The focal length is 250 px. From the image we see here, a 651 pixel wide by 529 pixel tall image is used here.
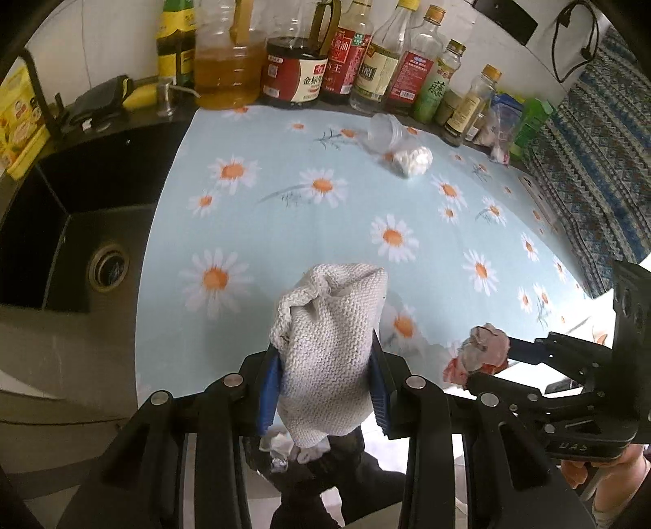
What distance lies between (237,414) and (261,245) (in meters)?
0.18

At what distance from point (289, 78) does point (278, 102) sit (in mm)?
48

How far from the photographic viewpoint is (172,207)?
0.719ft

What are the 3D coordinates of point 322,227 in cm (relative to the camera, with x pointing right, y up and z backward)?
(-0.4, 4.4, -25.0)

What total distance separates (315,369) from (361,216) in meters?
0.21

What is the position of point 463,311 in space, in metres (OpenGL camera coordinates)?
(0.151, -0.044, -0.247)

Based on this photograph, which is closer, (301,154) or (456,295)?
(456,295)

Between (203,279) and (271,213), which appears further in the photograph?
(271,213)

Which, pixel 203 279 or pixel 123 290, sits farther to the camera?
pixel 123 290

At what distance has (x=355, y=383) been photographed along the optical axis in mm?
95

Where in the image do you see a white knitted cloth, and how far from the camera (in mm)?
[332, 346], 94 mm

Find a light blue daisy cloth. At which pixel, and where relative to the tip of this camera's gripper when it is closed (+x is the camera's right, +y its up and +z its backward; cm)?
(326, 212), offset (-0.1, 9.8, -12.9)

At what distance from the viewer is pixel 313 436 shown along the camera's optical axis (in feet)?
0.35

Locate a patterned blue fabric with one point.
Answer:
(602,163)

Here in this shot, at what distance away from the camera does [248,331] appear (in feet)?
0.62

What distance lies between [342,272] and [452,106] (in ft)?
1.69

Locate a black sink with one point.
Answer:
[73, 228]

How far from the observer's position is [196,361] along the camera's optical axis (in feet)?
0.56

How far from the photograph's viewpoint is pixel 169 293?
0.18 metres

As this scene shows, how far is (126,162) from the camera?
0.31 meters

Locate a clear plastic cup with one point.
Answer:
(385, 130)

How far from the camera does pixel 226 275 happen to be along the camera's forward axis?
0.20 meters
